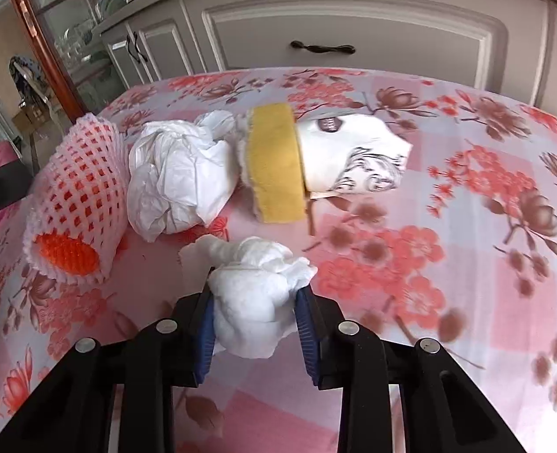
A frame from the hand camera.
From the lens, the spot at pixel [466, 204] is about 15 cm away.
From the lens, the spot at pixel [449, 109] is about 21 cm away.
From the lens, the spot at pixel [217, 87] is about 32 cm away.
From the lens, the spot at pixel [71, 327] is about 14 cm away.
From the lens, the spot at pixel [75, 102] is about 98 cm away.
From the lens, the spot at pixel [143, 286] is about 15 cm away.
